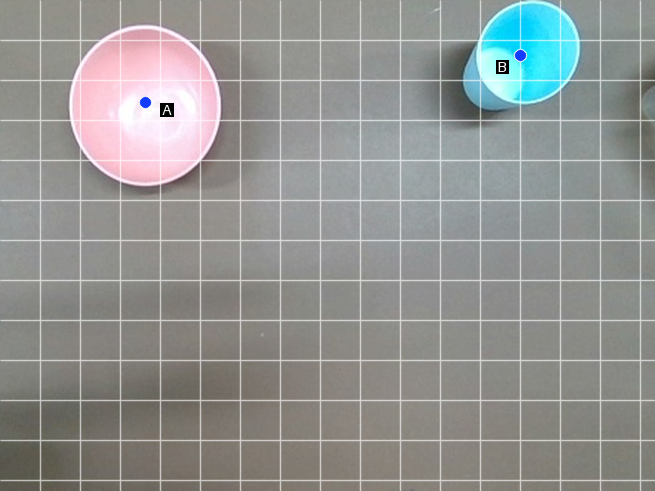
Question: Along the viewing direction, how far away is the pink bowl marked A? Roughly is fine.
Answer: 20 inches.

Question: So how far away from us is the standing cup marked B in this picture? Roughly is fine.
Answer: 19 inches.

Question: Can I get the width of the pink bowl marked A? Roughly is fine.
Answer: 5 inches.

